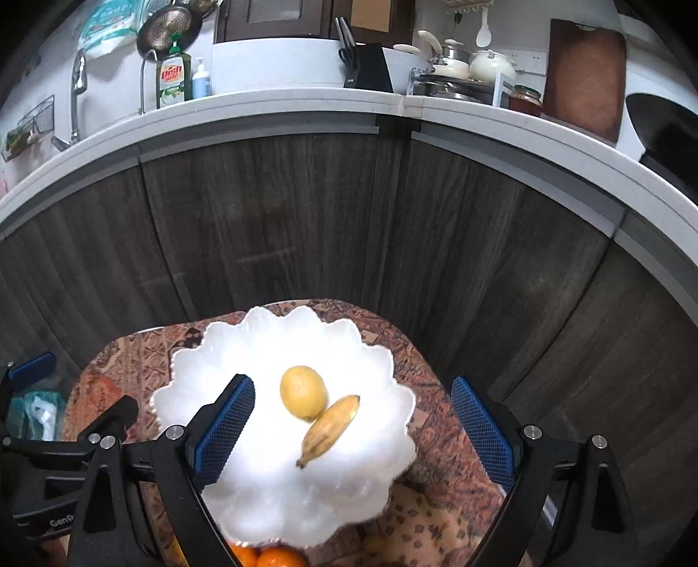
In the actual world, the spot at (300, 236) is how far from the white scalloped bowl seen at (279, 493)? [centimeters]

Just about 41.3 cm.

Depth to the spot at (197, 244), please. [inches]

Estimated at 16.0 in.

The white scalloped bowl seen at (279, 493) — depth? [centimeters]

Depth: 22.5 cm.

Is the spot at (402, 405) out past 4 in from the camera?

yes

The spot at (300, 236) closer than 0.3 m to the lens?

no

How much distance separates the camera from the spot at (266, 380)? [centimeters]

Approximately 32.6 cm.

